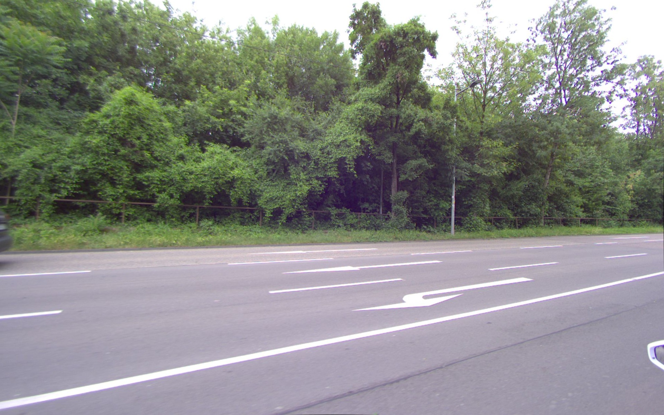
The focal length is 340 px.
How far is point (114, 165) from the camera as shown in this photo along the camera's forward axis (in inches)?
474

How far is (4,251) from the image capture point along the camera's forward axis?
731 cm

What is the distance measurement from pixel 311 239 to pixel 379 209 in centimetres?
590

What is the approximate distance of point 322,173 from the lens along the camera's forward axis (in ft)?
50.2

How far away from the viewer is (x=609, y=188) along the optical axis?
28667 mm

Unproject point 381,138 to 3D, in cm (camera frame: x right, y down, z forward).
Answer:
(223, -326, 1615)

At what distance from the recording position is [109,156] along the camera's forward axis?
11973mm

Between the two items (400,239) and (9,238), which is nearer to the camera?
(9,238)

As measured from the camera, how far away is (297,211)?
52.8 ft

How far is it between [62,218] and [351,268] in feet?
22.7

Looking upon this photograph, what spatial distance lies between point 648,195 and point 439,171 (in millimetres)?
26042

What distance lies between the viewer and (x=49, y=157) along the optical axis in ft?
37.9

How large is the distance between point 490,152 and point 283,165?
12303 millimetres

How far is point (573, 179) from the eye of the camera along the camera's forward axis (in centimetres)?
2858

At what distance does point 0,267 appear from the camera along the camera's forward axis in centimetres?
726

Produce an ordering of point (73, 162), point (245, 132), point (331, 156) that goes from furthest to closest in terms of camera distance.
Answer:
point (245, 132) → point (331, 156) → point (73, 162)

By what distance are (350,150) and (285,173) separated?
306cm

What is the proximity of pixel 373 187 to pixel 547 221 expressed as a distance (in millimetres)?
15682

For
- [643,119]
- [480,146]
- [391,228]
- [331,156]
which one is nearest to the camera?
[331,156]

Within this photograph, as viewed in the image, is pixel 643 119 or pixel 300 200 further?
pixel 643 119

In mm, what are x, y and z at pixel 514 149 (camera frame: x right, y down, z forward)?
(11438, -3710, 21695)

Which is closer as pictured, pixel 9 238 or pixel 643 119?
pixel 9 238

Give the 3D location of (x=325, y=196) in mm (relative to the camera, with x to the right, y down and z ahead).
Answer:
(-425, -649, 16826)
